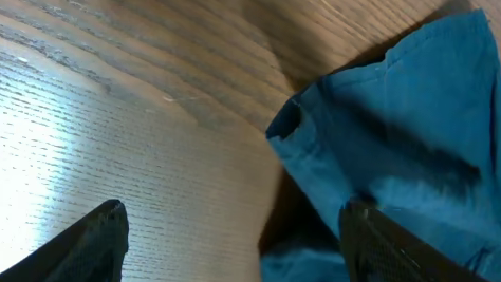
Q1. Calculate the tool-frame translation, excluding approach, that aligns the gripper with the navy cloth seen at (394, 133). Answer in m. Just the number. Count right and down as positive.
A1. +0.13, +0.07

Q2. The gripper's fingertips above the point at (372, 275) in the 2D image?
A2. yes

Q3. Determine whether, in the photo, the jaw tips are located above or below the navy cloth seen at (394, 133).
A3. below

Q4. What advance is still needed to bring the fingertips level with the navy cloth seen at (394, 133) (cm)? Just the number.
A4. 16

